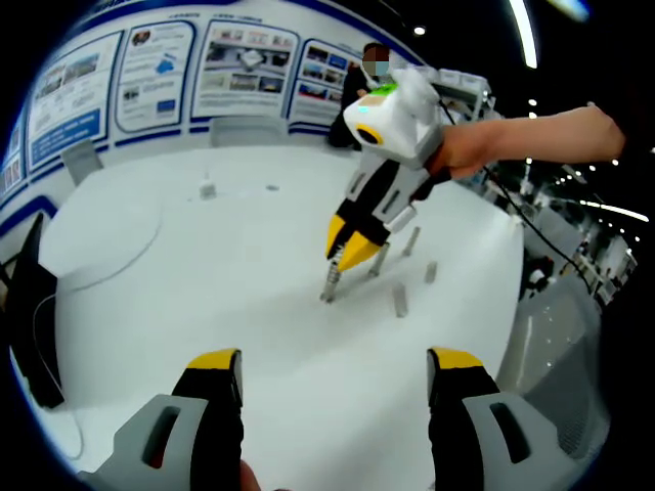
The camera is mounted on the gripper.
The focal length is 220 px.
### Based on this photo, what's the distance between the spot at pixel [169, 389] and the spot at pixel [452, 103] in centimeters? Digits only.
435.1

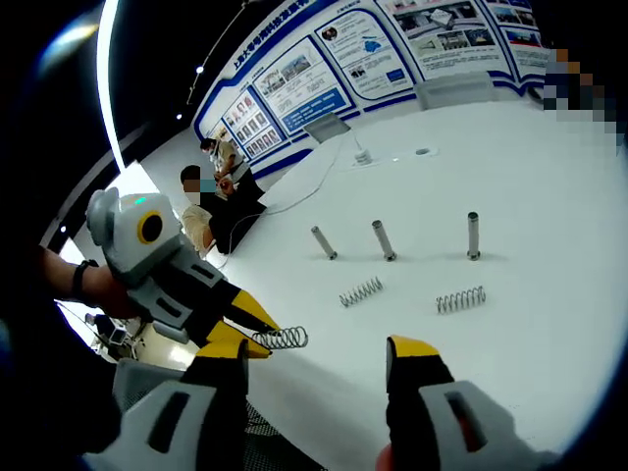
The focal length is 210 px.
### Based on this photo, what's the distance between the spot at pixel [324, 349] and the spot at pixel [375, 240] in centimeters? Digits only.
17.1

